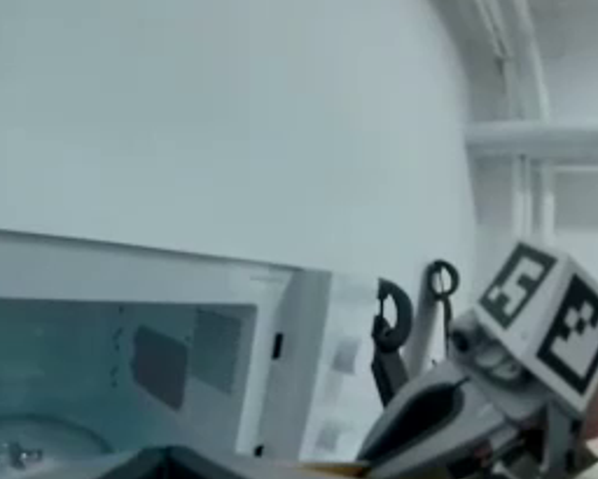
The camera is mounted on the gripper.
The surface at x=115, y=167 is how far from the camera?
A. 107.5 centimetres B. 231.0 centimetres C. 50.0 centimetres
C
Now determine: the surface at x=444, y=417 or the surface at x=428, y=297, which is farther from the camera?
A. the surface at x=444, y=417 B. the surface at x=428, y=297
B
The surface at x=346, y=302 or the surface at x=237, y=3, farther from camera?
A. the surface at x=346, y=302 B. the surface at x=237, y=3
B
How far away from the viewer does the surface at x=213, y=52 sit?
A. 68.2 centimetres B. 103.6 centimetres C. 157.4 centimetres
A
